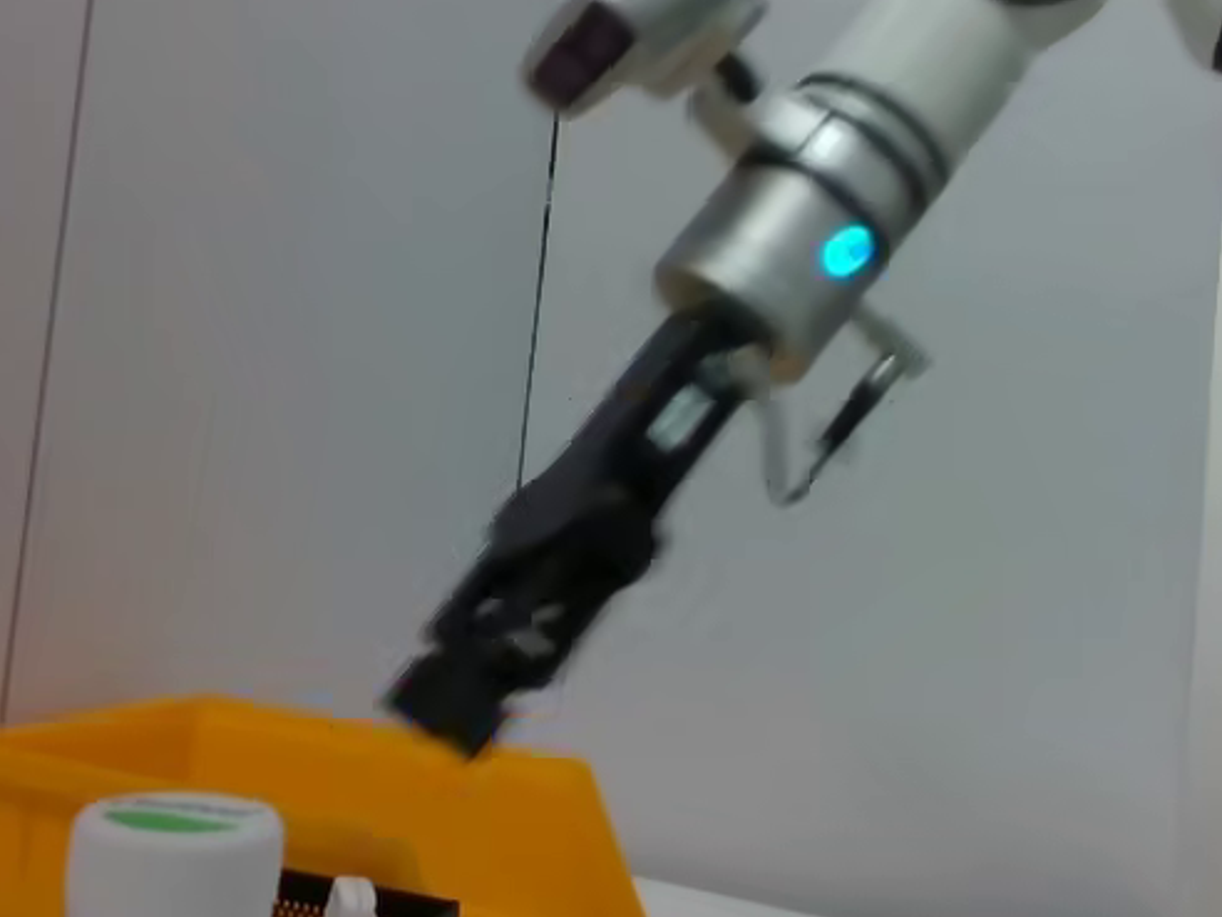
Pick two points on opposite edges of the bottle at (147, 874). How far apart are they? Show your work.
Real size ≈ 3.0 cm
Edge pixels: (68, 874), (279, 874)
Size in pixels = 279 - 68 = 211 px
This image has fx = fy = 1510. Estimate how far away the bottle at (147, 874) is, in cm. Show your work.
Depth = focal length * real size / size in pixels = 1510 * 3.0 / 211 = 21.5 cm
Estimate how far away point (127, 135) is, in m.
0.616
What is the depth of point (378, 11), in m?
0.781
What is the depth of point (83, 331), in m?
0.598
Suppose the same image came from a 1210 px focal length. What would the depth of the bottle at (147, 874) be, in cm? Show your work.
Depth = focal length * real size / size in pixels = 1210 * 3.0 / 211 = 17.2 cm
